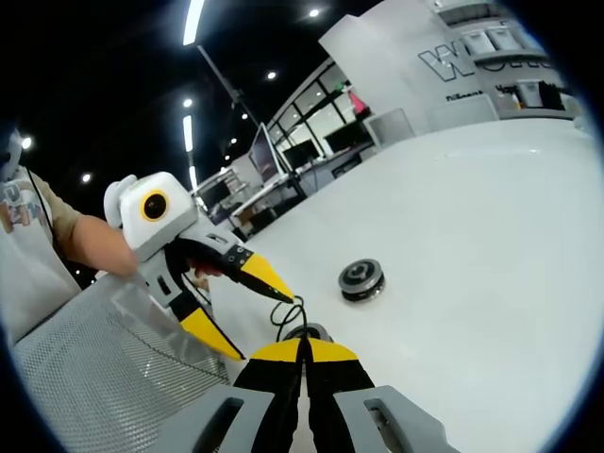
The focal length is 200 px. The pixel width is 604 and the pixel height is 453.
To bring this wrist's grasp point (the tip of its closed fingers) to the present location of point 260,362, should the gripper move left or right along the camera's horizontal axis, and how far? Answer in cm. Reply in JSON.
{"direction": "left", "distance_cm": 2.3}

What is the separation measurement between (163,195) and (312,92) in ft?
13.39

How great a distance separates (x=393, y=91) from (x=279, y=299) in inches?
98.25

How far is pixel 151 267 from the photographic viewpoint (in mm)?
140

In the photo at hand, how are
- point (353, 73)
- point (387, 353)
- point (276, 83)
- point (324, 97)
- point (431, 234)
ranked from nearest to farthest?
1. point (387, 353)
2. point (431, 234)
3. point (353, 73)
4. point (276, 83)
5. point (324, 97)

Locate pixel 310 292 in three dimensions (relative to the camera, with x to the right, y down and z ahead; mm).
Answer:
(6, 60, 222)

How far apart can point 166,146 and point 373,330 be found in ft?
12.63

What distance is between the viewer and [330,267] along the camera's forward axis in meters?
0.24

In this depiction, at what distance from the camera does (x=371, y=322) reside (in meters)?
0.14

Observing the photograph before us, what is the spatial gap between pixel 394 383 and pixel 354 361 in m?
0.05

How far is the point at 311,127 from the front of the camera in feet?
12.16

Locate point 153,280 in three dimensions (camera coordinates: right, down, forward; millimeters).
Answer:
(-130, 35, 133)

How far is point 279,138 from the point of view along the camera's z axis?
169.04 inches

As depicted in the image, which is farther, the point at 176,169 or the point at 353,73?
the point at 176,169

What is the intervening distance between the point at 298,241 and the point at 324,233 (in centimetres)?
5.8

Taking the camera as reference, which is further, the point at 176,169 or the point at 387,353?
the point at 176,169

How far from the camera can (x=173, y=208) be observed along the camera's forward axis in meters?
0.15

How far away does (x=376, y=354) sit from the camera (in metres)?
0.12

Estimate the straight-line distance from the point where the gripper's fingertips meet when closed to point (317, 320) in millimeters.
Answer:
53

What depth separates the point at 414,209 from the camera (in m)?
0.26

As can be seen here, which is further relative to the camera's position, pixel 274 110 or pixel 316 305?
pixel 274 110

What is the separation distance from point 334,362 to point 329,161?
2188 mm

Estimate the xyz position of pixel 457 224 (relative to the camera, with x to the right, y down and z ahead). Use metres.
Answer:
(0.171, -0.017, 0.175)

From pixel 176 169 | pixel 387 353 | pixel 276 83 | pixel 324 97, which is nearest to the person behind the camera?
pixel 387 353

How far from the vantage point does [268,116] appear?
12.266ft

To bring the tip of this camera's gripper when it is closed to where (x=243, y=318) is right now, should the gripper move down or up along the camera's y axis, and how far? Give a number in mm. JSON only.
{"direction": "down", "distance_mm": 42}

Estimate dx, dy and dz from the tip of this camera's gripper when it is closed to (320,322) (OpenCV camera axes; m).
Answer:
(0.011, 0.014, 0.047)
